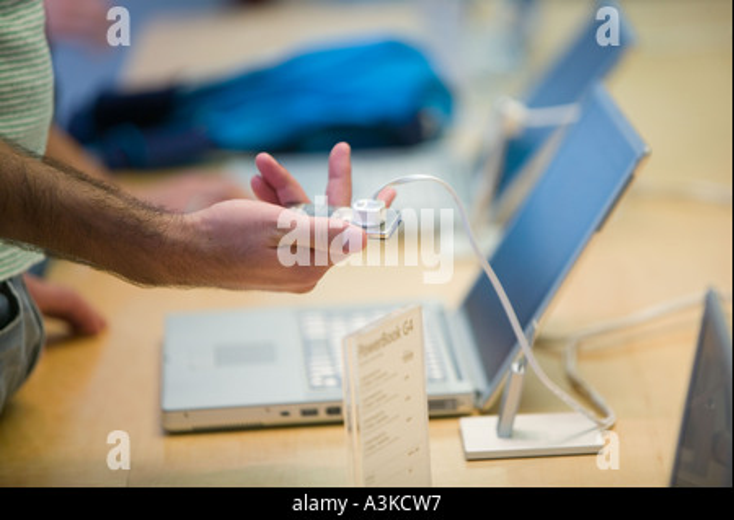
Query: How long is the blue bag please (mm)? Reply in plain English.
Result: I make the blue bag about 413mm.
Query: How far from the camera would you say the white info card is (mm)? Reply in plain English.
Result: 933mm, roughly.
